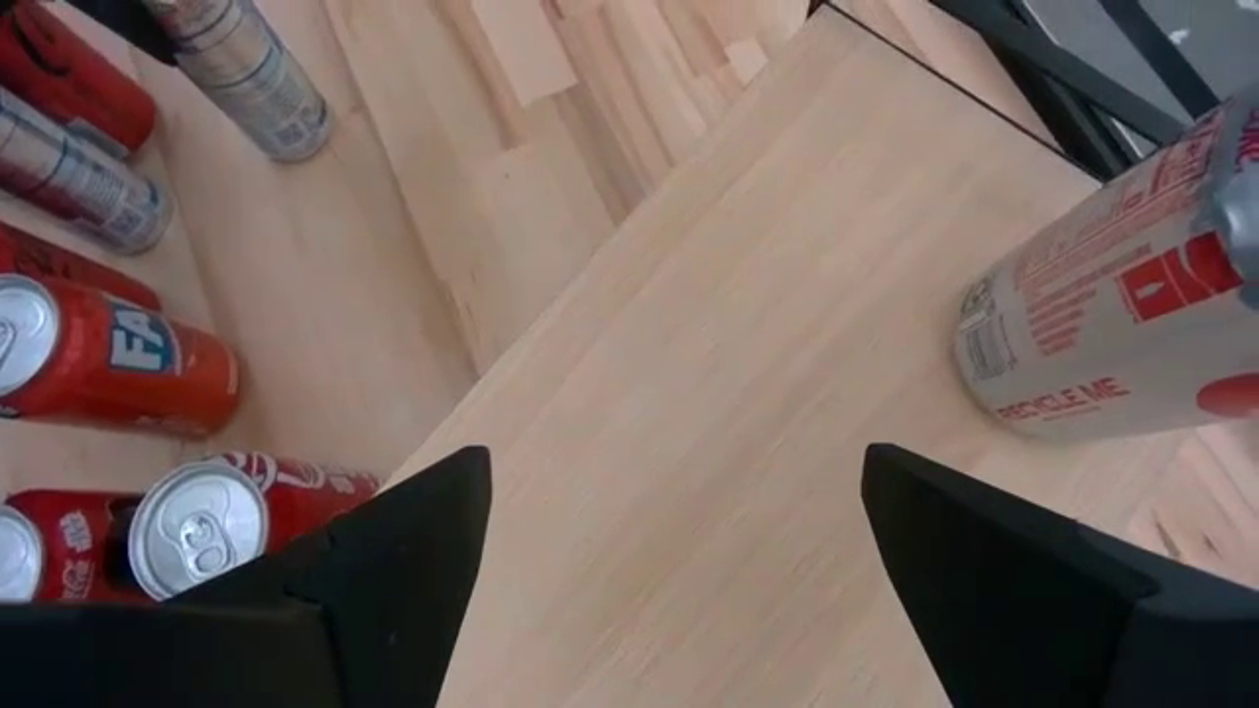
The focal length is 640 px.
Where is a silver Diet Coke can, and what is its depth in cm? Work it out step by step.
Pixel: (233, 58)
Opposite edges: (206, 94), (278, 40)
Size in pixels = √((278 − 206)² + (94 − 40)²) = 90 px
True size ≈ 4.9 cm
Distance from the camera = focal length × true size ÷ size in pixels = 640 × 4.9 ÷ 90 = 34.8 cm
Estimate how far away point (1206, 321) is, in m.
0.12
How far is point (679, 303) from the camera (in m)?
0.23
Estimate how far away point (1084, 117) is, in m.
0.38
